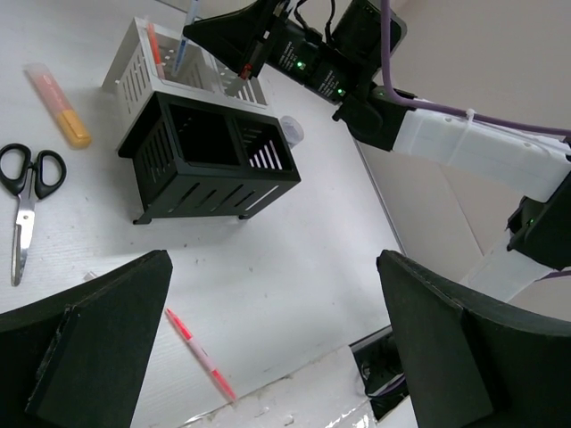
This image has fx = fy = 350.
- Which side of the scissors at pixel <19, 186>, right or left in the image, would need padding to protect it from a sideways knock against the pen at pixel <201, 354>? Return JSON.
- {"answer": "right"}
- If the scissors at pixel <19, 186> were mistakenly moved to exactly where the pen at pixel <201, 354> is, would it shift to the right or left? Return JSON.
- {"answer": "right"}
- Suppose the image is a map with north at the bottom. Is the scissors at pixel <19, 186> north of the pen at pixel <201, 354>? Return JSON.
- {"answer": "no"}
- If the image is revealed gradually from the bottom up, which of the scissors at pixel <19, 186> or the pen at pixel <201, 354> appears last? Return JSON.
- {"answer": "the scissors"}
